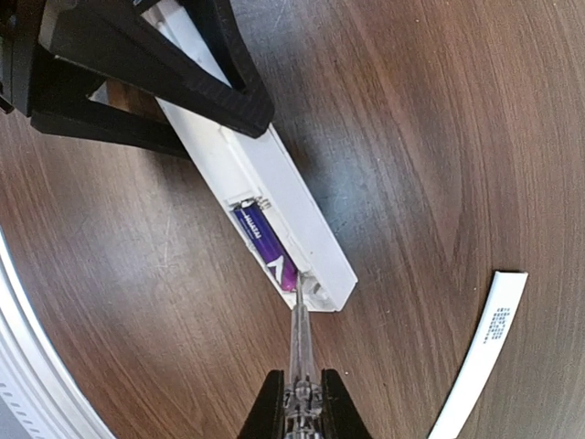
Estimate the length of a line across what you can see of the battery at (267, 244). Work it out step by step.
Physical span ≈ 1.0 cm
Opposite edges: (257, 251), (278, 239)
Span in pixels = √((278 - 257)² + (251 - 239)²) = 24 px
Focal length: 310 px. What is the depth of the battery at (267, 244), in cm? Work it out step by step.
Distance = focal length × physical span / span in pixels = 310 × 1.0 / 24 = 12.9 cm
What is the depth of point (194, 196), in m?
0.146
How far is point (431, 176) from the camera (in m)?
0.150
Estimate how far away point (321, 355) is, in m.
0.167
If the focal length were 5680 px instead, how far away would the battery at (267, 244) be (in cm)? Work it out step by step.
Distance = focal length × physical span / span in pixels = 5680 × 1.0 / 24 = 236.7 cm
